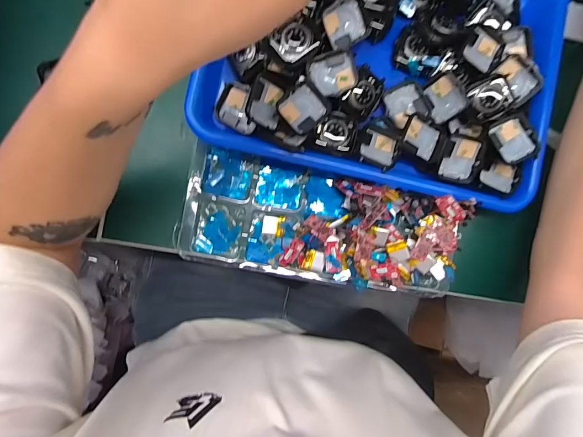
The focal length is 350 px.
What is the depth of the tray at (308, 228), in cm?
32.6
